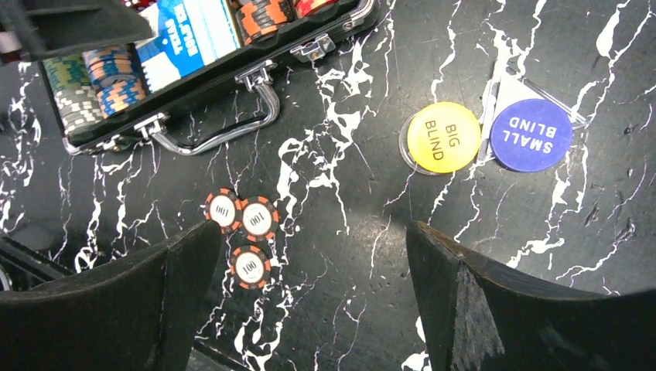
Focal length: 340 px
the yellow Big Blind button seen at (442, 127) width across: 4.9 cm
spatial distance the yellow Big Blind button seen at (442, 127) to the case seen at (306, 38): 11.2 cm
